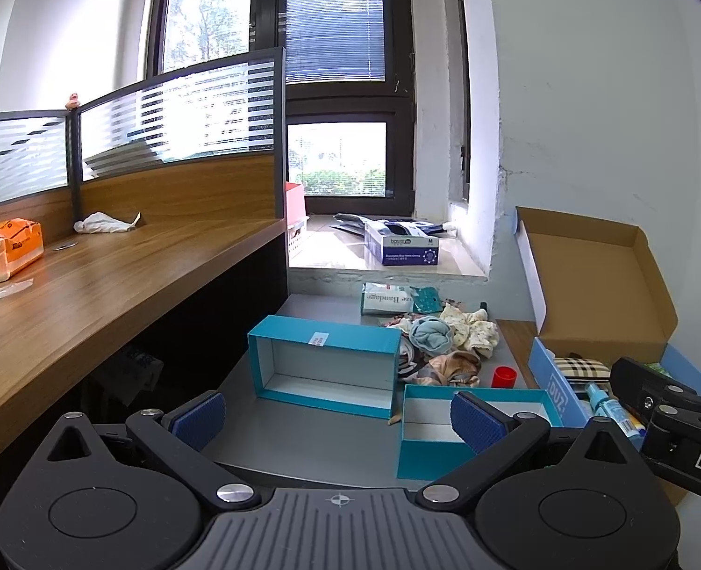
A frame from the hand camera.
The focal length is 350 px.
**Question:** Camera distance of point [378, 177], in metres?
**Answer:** 1.525

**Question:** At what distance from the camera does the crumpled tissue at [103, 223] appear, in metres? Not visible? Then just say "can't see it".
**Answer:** 0.651

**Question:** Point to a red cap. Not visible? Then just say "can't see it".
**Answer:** [504, 378]

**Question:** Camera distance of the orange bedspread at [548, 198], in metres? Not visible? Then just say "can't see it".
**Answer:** can't see it

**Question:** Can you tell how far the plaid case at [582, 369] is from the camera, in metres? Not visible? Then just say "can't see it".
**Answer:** 0.418

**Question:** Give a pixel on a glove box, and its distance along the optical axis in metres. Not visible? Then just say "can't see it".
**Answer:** [402, 249], 0.733 meters

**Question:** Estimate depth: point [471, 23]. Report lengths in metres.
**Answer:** 0.685

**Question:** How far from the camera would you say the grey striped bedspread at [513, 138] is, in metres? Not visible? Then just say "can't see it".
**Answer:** can't see it

